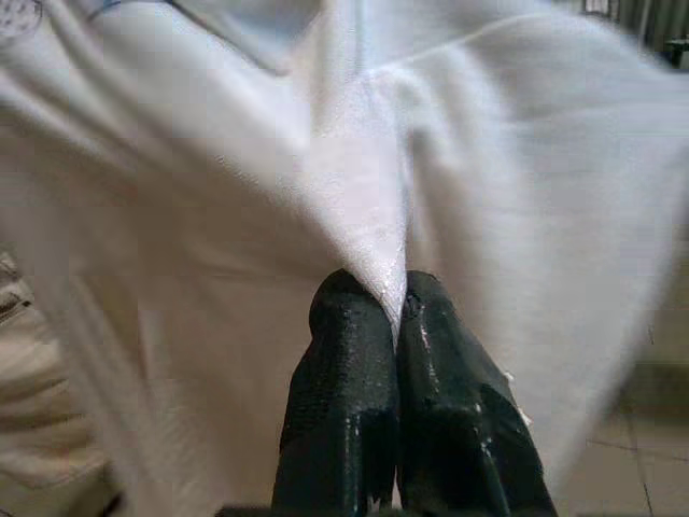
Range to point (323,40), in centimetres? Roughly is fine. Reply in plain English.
About 12 cm.
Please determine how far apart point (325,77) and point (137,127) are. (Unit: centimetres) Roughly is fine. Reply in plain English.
Estimated: 5 cm.
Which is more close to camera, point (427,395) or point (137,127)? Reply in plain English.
That would be point (427,395).
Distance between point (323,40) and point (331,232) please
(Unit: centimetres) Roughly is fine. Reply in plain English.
Somewhere around 7 cm.
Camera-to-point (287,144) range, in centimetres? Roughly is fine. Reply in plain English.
Roughly 10 cm.
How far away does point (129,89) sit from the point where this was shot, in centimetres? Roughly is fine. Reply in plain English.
12 cm, roughly.
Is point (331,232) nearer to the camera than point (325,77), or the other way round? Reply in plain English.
Point (331,232), by the look of it.
